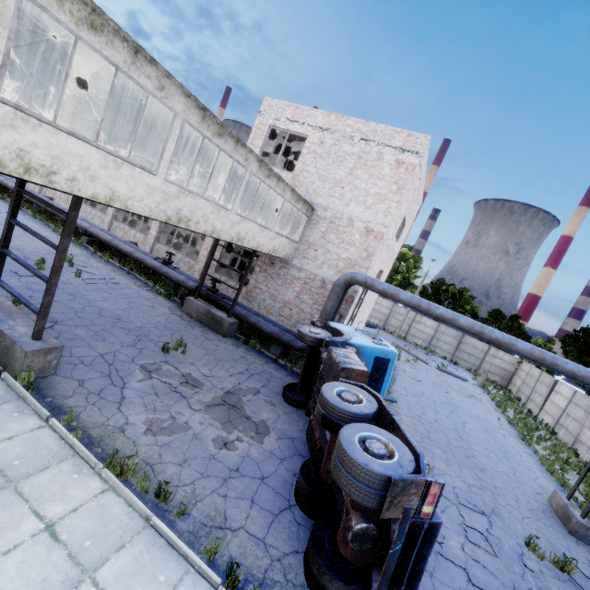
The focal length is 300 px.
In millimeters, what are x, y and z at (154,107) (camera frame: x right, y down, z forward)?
(-4650, -6205, 9758)

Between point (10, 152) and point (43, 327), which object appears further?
point (43, 327)

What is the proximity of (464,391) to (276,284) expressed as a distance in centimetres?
1846

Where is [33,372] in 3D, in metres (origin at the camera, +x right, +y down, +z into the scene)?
(-5.92, 1.76, 6.68)

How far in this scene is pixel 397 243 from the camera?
21.2 meters

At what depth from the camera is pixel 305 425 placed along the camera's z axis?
9.81m

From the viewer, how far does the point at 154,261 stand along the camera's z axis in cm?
1741

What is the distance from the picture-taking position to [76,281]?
13.4 meters

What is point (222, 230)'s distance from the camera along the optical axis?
33.1 feet

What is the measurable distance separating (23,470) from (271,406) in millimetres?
6398

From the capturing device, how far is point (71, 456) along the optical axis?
557 centimetres

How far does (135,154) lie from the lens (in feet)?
68.5

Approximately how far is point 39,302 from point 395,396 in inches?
646

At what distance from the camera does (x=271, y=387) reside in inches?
446

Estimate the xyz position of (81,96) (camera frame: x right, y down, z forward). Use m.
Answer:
(-5.83, -5.43, 8.06)

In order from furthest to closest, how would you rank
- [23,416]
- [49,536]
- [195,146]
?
[195,146] → [23,416] → [49,536]

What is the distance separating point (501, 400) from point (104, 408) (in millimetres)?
30580

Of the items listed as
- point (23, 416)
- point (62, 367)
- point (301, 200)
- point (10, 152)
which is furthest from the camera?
point (301, 200)

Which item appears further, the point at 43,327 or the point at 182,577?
the point at 43,327

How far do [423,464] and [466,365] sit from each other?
3601 cm

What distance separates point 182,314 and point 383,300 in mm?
29398

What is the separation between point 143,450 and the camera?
635 cm
